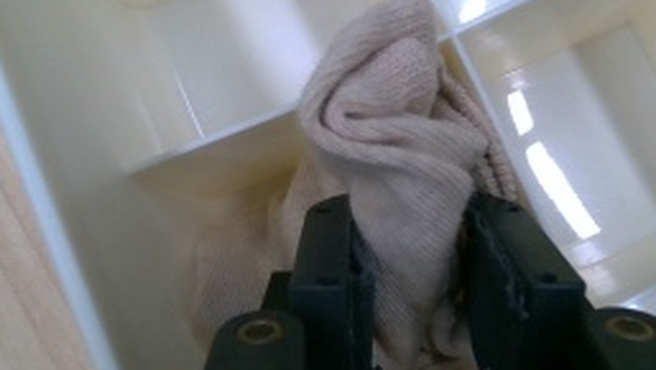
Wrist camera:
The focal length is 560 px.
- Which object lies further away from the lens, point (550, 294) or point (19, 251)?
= point (19, 251)
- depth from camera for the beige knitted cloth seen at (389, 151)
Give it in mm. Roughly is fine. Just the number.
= 70
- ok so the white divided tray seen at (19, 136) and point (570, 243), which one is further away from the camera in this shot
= point (570, 243)
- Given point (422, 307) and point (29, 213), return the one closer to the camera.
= point (422, 307)
